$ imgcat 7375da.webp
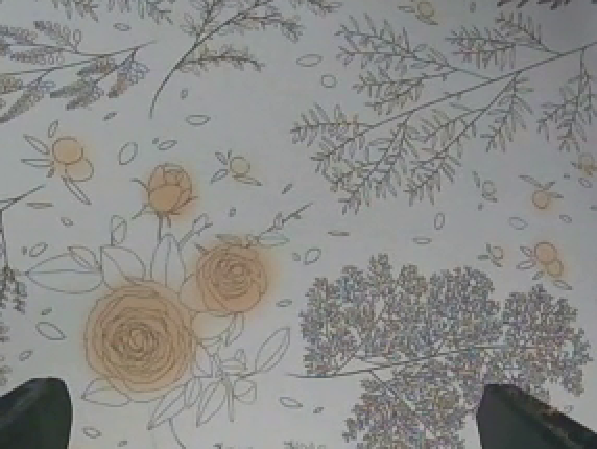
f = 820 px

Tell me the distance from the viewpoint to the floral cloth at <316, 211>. 323 mm
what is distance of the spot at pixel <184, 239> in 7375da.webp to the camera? 301 mm
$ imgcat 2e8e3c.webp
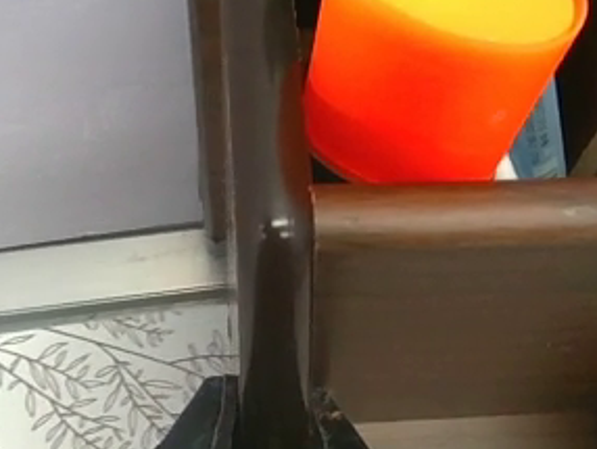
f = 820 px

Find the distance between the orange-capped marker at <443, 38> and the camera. 102 mm
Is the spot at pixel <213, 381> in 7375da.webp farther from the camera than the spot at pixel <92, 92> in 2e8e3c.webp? yes
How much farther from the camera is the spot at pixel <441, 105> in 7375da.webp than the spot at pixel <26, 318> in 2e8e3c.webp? 137 mm
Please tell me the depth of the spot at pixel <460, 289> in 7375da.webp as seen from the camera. 336 mm
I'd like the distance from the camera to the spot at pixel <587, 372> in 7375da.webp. 348 mm
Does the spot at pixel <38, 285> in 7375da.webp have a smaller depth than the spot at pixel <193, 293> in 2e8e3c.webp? no
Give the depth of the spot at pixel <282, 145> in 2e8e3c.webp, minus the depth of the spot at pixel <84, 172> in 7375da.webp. -191 mm
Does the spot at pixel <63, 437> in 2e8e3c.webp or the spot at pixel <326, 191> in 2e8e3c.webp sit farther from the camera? the spot at pixel <63, 437> in 2e8e3c.webp
